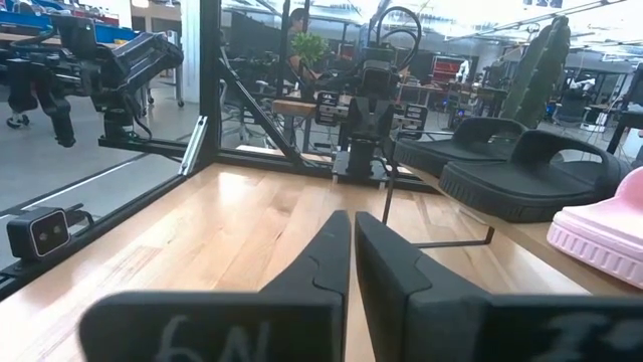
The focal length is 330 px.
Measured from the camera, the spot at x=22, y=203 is 2.077 metres away.
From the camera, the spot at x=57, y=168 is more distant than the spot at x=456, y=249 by 2.136 metres.
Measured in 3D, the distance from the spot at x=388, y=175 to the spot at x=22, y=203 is 2.464 metres.
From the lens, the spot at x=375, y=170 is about 0.760 metres away.
